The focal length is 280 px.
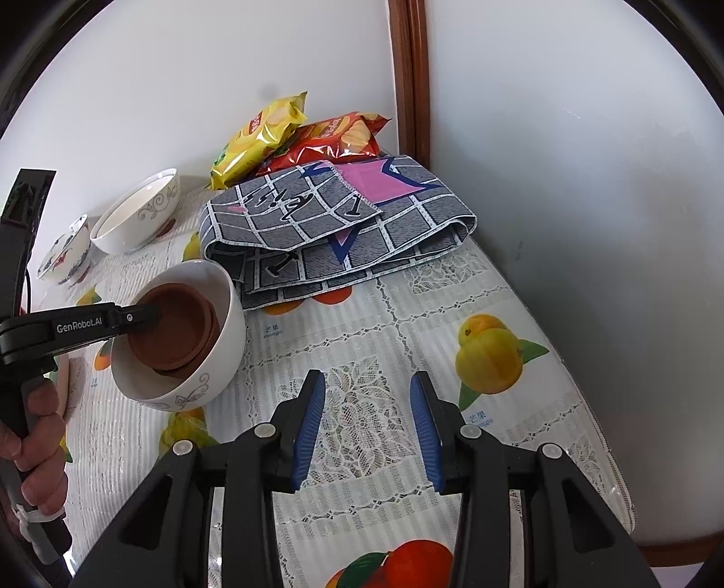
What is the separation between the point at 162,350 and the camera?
0.16 m

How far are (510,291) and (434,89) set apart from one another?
1.361ft

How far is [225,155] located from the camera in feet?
1.11

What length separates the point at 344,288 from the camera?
240mm

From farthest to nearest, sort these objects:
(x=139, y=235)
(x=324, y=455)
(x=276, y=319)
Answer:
(x=139, y=235) → (x=276, y=319) → (x=324, y=455)

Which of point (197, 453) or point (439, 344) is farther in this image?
point (439, 344)

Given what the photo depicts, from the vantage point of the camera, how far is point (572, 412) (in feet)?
0.50

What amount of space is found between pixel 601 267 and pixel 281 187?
36.7 cm

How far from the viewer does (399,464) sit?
152 millimetres

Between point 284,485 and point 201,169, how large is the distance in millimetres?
577

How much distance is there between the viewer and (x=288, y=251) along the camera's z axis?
9.63 inches

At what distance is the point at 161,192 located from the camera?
0.30m

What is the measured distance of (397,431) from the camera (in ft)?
0.54

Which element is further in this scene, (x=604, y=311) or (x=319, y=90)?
(x=319, y=90)

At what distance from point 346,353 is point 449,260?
12.7 centimetres

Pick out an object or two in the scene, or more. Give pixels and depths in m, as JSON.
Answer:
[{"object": "brown bowls", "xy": [177, 330], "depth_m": 0.176}, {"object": "white bowl", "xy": [199, 385], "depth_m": 0.141}]

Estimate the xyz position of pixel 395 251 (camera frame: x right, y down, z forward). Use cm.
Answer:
(2.3, -4.6, 22.4)

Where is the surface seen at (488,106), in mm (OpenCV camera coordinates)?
(170, -286, 290)
